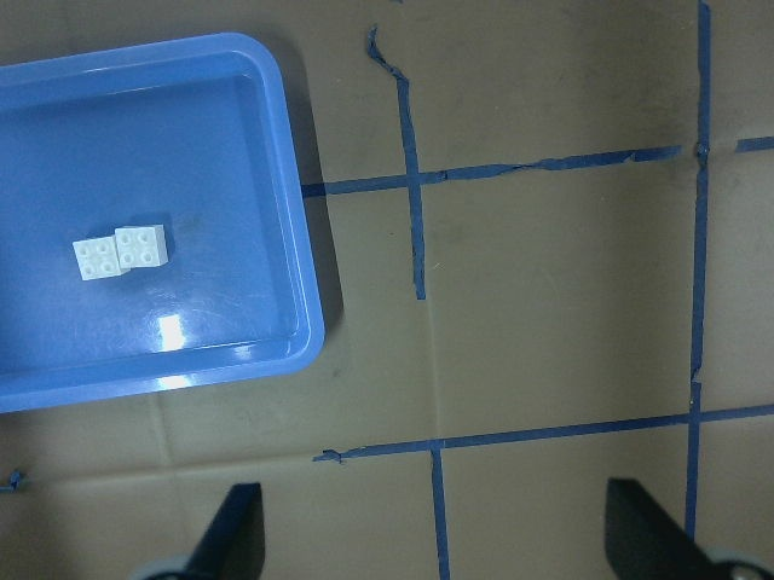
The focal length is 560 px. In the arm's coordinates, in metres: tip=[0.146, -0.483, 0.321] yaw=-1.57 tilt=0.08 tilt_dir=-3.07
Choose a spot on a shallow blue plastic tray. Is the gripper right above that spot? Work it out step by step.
Shallow blue plastic tray: pixel (167, 133)
Where the gripper would land: (402, 293)
Error right in the picture: about -0.187 m
Error up in the picture: about 0.135 m
Picture right, in the arm's axes = (cos(yaw), sin(yaw)) = (cos(-1.57), sin(-1.57)) = (0.001, -1.000)
Picture up, in the arm's axes = (-sin(yaw), cos(yaw)) = (1.000, 0.001)
Move = error right * picture right + error up * picture up = -0.187 * (0.001, -1.000) + 0.135 * (1.000, 0.001) = (0.135, 0.187) m
Target = tip + move = (0.146, -0.483) + (0.135, 0.187) = (0.281, -0.296) m
Distance to move = sqrt(0.135^2 + 0.187^2) = 0.231 m
Lined up (within 0.02 m)? 0.231 >= 0.02, so no
